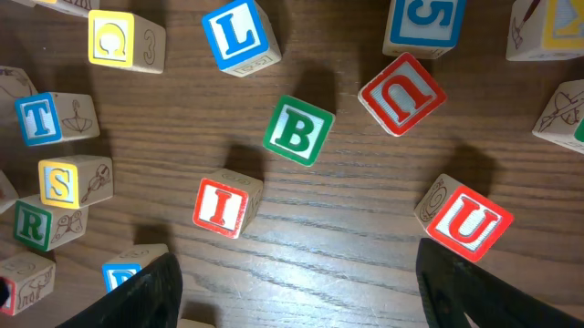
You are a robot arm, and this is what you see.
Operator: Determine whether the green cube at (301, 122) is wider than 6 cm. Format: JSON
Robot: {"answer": false}
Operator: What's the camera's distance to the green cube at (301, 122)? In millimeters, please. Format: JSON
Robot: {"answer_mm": 153}
